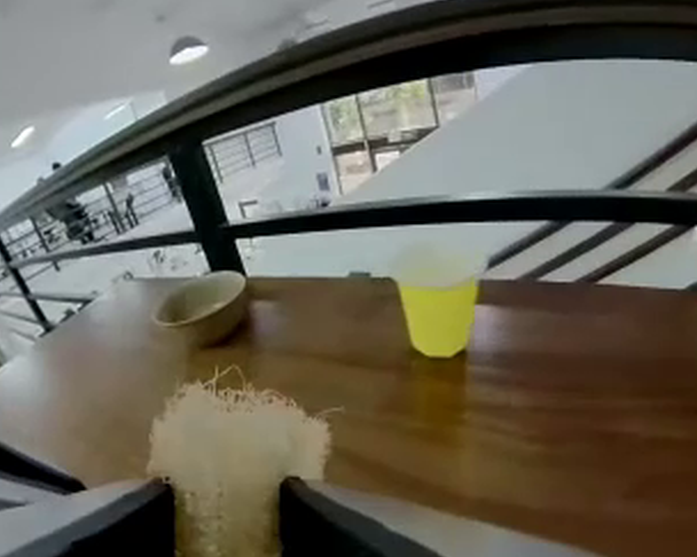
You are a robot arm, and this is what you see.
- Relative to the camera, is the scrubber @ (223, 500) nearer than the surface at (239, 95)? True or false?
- True.
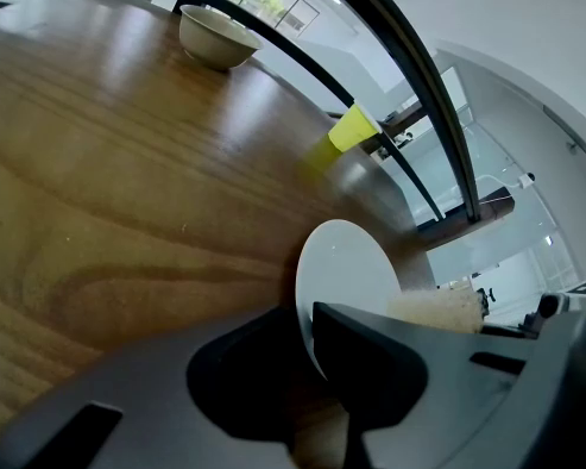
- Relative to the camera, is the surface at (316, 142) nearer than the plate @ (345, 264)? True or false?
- False.
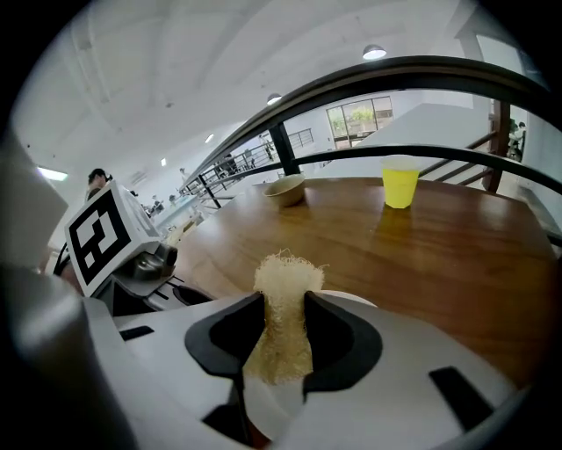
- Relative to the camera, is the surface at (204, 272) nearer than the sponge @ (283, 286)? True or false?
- False.
